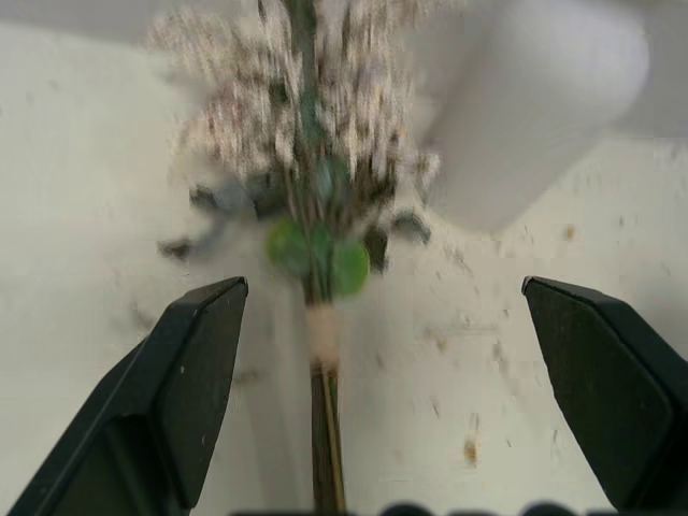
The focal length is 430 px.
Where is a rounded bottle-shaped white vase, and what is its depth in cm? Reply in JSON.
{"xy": [560, 67], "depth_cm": 17.7}
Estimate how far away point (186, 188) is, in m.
0.213
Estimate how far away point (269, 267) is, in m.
0.205
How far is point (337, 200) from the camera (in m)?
0.185
